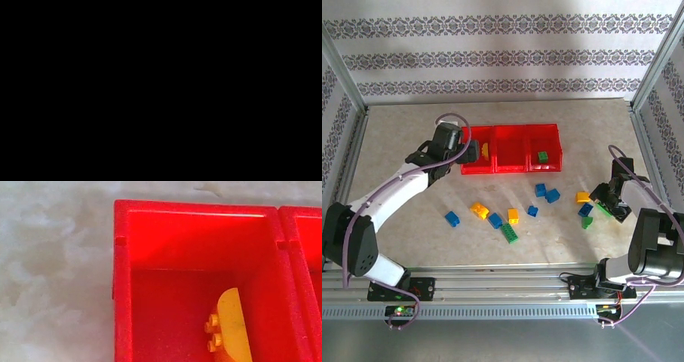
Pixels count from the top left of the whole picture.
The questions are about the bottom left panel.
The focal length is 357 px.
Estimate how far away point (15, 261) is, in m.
0.304
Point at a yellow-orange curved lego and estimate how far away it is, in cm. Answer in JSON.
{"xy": [232, 331], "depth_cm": 26.7}
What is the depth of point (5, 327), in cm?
28.1
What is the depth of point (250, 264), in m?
0.289
